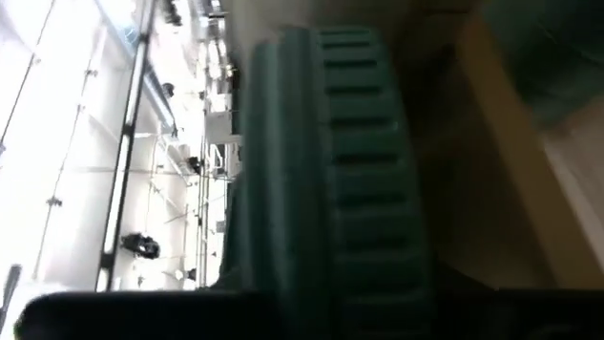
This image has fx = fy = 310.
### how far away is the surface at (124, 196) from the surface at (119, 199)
roughly 0.2 feet

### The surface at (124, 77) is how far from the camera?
roughly 12.2 feet

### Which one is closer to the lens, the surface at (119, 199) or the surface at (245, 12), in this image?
the surface at (245, 12)

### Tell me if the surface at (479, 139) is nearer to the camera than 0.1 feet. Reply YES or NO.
NO

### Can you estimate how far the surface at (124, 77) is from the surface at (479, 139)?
roughly 14.4 feet

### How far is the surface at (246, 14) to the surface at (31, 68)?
roughly 12.4 feet

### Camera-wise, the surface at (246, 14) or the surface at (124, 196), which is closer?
the surface at (246, 14)

